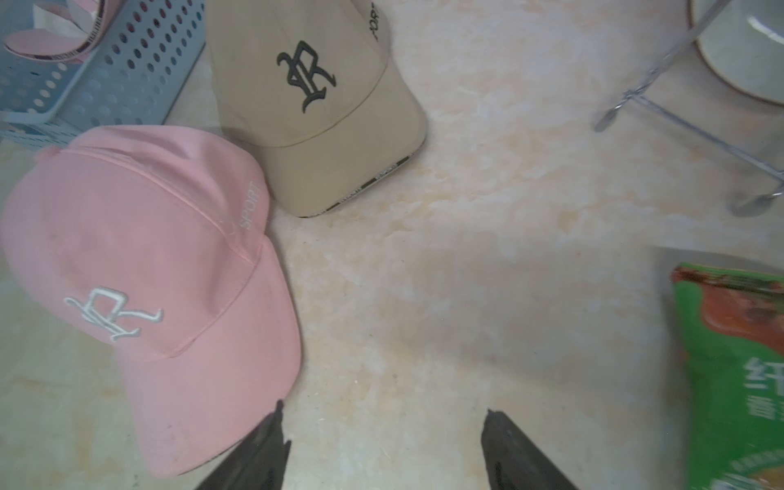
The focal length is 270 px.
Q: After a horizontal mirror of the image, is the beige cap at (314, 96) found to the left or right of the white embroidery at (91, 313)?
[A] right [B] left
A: [B]
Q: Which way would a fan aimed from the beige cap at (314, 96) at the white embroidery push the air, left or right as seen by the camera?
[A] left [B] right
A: [A]
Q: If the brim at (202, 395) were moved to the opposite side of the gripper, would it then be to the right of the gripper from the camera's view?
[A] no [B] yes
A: [B]
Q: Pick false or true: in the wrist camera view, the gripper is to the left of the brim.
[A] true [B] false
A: [B]
